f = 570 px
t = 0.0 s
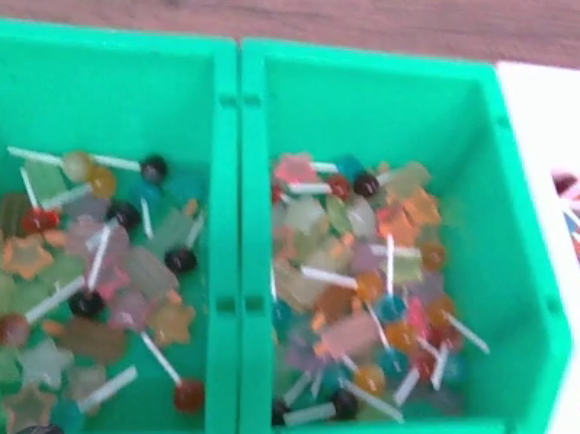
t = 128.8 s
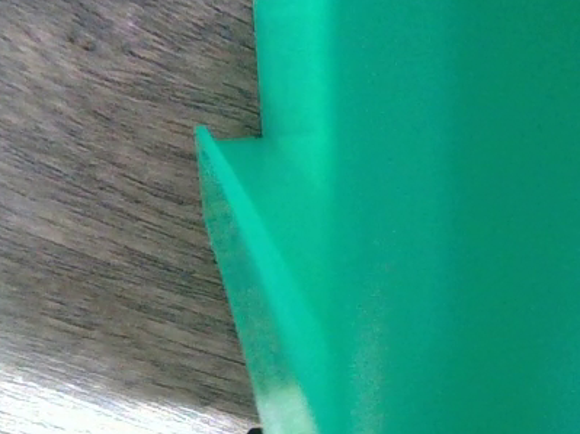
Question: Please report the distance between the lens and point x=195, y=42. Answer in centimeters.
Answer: 8.3 centimeters

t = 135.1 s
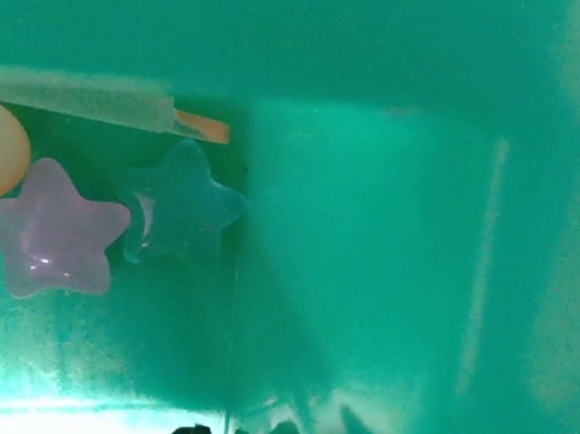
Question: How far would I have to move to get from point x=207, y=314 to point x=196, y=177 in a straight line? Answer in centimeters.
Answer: 2.5 centimeters

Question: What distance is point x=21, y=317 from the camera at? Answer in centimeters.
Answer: 10.0 centimeters

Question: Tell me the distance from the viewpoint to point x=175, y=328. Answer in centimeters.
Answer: 10.3 centimeters

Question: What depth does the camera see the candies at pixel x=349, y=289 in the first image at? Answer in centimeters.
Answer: 26.9 centimeters

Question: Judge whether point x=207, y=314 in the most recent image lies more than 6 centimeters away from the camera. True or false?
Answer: true

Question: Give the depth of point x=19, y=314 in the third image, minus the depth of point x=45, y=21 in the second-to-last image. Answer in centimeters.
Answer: 2.2 centimeters

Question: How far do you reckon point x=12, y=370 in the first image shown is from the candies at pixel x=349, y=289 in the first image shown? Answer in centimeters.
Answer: 14.9 centimeters

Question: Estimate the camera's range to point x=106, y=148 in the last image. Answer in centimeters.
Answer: 9.6 centimeters

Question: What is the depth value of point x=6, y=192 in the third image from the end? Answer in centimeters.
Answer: 28.3 centimeters

